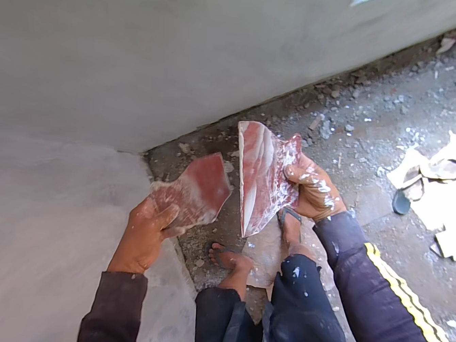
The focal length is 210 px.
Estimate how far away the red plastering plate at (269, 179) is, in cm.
34.8
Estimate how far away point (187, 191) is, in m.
0.394
